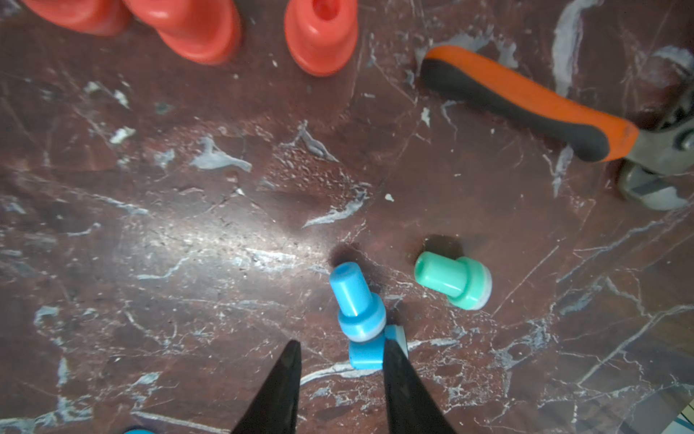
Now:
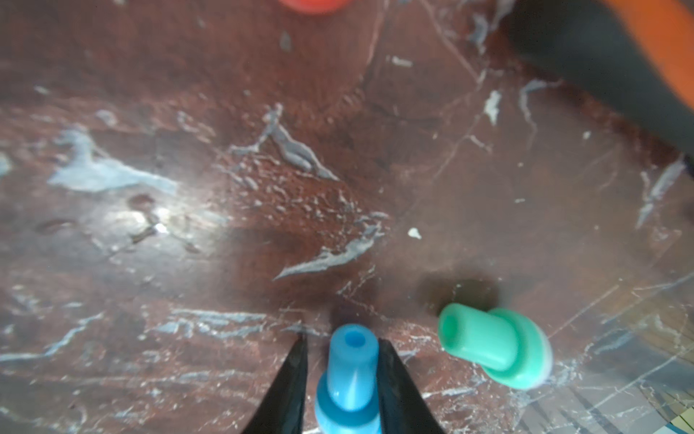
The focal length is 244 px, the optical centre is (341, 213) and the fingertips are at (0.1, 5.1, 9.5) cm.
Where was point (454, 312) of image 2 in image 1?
[423, 256]
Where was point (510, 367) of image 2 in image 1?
[462, 293]
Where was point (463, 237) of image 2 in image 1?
[423, 201]
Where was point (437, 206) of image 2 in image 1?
[402, 178]
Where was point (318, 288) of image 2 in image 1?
[329, 237]
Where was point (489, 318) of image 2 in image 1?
[448, 260]
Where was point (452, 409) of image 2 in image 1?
[442, 362]
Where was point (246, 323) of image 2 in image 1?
[283, 261]
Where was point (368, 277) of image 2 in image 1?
[361, 229]
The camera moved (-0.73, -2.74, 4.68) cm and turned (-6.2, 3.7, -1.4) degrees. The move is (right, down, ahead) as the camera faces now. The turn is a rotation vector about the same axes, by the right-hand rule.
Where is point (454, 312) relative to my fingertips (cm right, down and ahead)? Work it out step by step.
Same point in image 1: (423, 256)
Lens distortion: small
Without the rotation = (423, 256) rotated by (6.2, -3.7, 1.4) degrees = (404, 230)
Disparity in y = 230 − 312 = -82 px
Pixels from centre = 230 − 213 = 17 px
Depth = (focal length × move down − pixels from centre × move ahead) ÷ disparity = (244 × (-2.74) − 17 × 4.68) ÷ (-82) = (-668.56 − 79.56) ÷ (-82) = -748.12 ÷ (-82) = 9.1 cm
Right of the camera ≈ 4.2 cm
Down from the camera ≈ 3.5 cm
Offset = (right, down, depth) − fingertips = (4.2, 3.5, 9.1) − (0.1, 5.1, 9.5) = (4.1, -1.6, -0.4) cm
Would the fingertips close on that exact spot? maybe
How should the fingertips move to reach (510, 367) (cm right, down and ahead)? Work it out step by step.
Same point in image 1: (462, 293)
Lens distortion: small
Without the rotation = (462, 293) rotated by (6.2, -3.7, 1.4) degrees = (438, 265)
Disparity in y = 265 − 367 = -102 px
Pixels from centre = 265 − 213 = 52 px
Depth = (focal length × move down − pixels from centre × move ahead) ÷ disparity = (244 × (-2.74) − 52 × 4.68) ÷ (-102) = (-668.56 − 243.36) ÷ (-102) = -911.92 ÷ (-102) = 8.9 cm
Right of the camera ≈ 6.2 cm
Down from the camera ≈ 5.3 cm
Offset = (right, down, depth) − fingertips = (6.2, 5.3, 8.9) − (0.1, 5.1, 9.5) = (6.1, 0.2, -0.6) cm
Would the fingertips close on that exact spot? no
